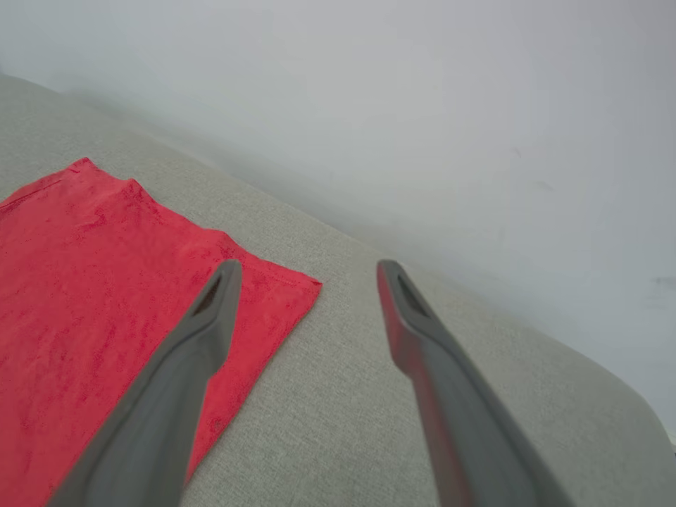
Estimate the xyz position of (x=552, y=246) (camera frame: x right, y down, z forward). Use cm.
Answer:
(29.7, -1.0, 50.1)

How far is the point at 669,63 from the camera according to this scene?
32.8 centimetres

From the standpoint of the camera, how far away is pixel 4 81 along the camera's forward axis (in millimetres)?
487

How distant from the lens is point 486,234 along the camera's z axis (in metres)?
0.529

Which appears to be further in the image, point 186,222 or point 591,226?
point 591,226

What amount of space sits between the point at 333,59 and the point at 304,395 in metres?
0.404

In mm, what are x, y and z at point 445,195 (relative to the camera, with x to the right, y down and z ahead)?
(154, -85, 511)

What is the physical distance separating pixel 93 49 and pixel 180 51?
227mm

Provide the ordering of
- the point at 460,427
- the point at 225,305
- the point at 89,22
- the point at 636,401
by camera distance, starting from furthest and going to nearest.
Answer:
1. the point at 89,22
2. the point at 636,401
3. the point at 225,305
4. the point at 460,427

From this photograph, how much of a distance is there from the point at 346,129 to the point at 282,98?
0.356ft

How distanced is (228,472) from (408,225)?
1.437ft

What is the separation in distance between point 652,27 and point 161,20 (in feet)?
1.992

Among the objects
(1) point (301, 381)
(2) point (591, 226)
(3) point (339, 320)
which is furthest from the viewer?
(2) point (591, 226)

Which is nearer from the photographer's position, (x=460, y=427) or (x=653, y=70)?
(x=460, y=427)

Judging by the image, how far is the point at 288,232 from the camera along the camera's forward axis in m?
0.401

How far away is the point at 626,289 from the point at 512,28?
0.382 metres

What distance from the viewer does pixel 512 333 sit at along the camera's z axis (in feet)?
1.274

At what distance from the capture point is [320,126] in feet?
1.688

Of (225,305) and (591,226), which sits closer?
(225,305)

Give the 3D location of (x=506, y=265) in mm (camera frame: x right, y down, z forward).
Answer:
(257, 18, 551)

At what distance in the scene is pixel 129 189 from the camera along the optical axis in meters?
0.373

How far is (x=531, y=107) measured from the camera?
397 millimetres

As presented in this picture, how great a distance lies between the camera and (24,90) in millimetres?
481
